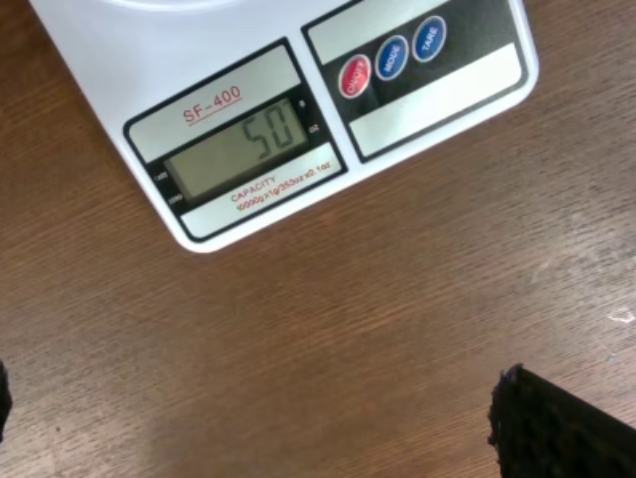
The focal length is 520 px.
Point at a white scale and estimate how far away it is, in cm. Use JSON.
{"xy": [282, 61], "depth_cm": 18.5}
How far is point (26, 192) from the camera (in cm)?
22.1
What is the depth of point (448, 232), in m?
0.223
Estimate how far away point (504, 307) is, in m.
0.233
